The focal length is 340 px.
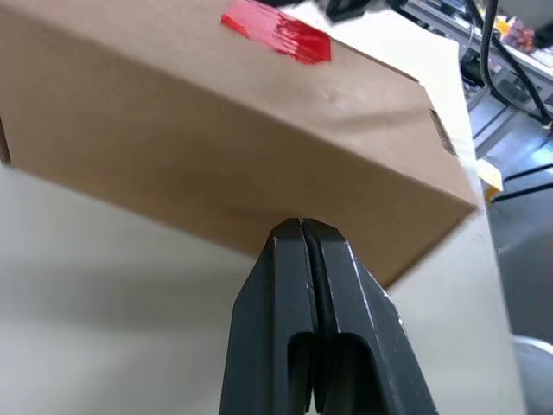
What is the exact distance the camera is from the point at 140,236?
0.379ft

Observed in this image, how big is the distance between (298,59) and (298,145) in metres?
0.052

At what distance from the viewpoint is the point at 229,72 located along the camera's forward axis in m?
0.092

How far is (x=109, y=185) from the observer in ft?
0.378

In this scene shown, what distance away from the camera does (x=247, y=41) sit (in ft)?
0.381

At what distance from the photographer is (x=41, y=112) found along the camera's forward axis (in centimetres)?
9.5

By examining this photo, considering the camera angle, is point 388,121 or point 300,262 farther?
point 388,121

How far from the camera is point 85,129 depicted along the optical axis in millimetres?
96

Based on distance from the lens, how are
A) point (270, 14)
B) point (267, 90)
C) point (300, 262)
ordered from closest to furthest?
1. point (300, 262)
2. point (267, 90)
3. point (270, 14)

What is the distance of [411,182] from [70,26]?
9.2 centimetres

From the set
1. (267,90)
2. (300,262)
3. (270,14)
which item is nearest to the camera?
(300,262)

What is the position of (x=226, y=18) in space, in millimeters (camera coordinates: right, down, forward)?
(-18, -69, 122)

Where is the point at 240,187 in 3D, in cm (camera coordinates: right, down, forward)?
(-1.0, -0.6, 10.0)

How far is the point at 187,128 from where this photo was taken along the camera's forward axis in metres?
0.089

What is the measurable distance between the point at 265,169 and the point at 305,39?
77mm

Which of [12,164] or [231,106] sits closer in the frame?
[231,106]

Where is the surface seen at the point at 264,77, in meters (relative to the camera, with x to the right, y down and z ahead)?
(-0.003, -0.038, 0.099)

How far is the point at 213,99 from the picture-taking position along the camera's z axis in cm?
8.3

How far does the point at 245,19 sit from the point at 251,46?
23mm

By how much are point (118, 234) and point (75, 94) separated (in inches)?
1.82

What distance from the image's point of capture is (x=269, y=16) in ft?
0.465
